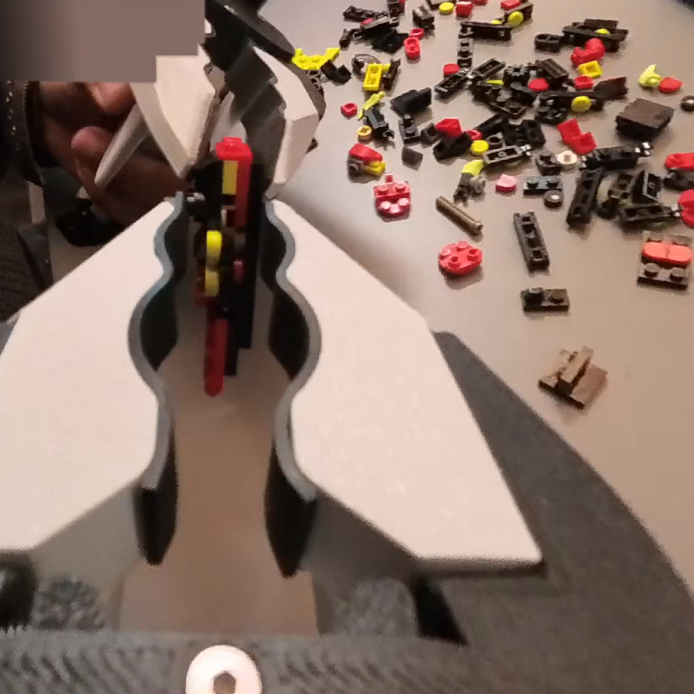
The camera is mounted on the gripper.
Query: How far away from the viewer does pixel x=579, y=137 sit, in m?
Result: 0.298 m
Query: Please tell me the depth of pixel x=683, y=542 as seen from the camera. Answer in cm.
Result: 21.3 cm
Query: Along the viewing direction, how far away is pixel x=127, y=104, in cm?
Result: 20.2 cm
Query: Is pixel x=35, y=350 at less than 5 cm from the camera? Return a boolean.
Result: False
